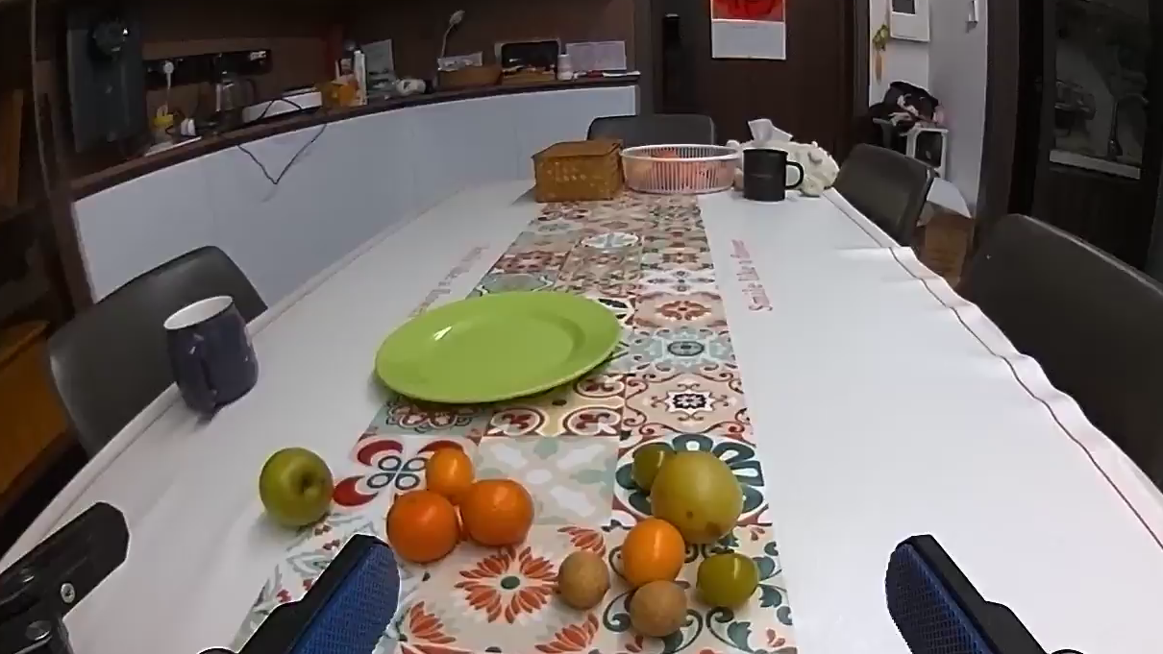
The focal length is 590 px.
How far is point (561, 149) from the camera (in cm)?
119.6
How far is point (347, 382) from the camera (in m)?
0.493
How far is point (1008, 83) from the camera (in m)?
1.585
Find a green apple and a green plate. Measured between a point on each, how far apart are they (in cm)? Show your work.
Green apple: at (295, 479), depth ≈ 30.7 cm
Green plate: at (487, 349), depth ≈ 53.0 cm
Offset across the image ≈ 10.6 cm
Depth offset = 53.0 - 30.7 = 22.3 cm
Total distance = √(offset across the image² + depth offset²) = √(10.6² + 22.3²) = 24.7 cm
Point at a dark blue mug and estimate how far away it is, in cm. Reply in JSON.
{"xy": [214, 366], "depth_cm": 43.8}
